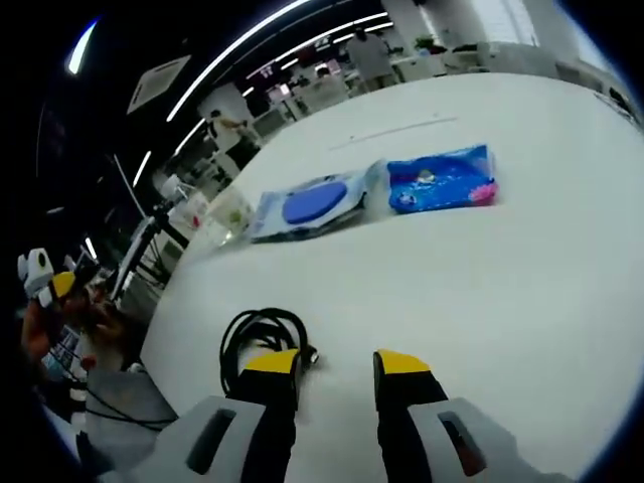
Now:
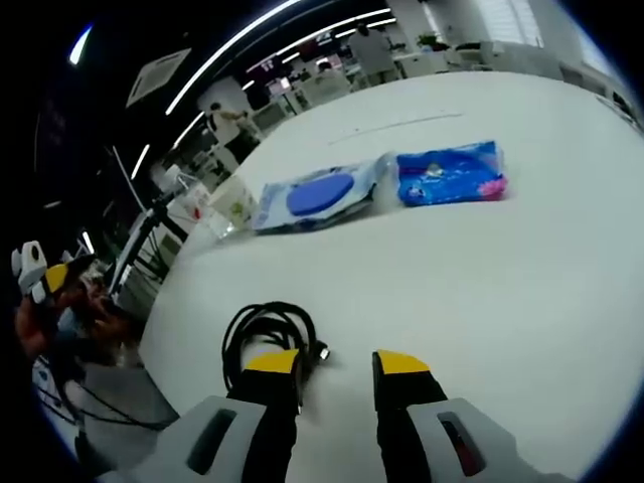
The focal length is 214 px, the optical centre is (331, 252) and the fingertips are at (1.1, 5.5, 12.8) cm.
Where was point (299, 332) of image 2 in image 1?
[291, 337]
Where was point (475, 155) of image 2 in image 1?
[467, 160]
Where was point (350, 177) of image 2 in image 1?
[343, 185]
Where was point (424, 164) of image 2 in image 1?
[415, 171]
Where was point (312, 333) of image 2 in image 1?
[303, 338]
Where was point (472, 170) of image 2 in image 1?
[464, 175]
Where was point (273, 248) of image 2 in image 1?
[269, 255]
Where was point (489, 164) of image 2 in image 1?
[481, 169]
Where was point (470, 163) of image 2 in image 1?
[462, 168]
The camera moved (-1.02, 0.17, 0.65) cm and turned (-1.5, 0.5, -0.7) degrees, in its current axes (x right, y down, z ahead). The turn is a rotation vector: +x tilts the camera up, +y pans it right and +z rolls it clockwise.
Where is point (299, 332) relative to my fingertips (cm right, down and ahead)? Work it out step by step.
Match in image 1: (291, 337)
Lens distortion: small
Without the rotation = (291, 337) rotated by (1.5, -0.5, 0.7) degrees = (288, 330)
Shift in x = 288 − 299 = -11 px
Pixels from centre = 288 − 331 = -43 px
Depth = (focal length × move right − pixels from centre × move ahead) / shift = (214 × (-1.02) − (-43) × 0.65) / (-11) = (-218.28 − (-27.95)) / (-11) = -190.33 / (-11) = 17.3 cm
Right of the camera ≈ -2.7 cm
Down from the camera ≈ 6.9 cm
From the fingertips = (right, down, depth) − fingertips = (-2.7, 6.9, 17.3) − (1.1, 5.5, 12.8) = (-3.8, 1.4, 4.5) cm
Would closing now pinch that exact spot? no
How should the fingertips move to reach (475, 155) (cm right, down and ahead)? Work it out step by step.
Match in image 1: (467, 160)
Lens distortion: too large to triangulate
Estimated depth ≈ 19.4 cm
Right of the camera ≈ 17.2 cm
Down from the camera ≈ -11.6 cm
From the fingertips = (right, down, depth) − fingertips = (17.2, -11.6, 19.4) − (1.1, 5.5, 12.8) = (16.1, -17.1, 6.6) cm
Would closing now pinch that exact spot? no
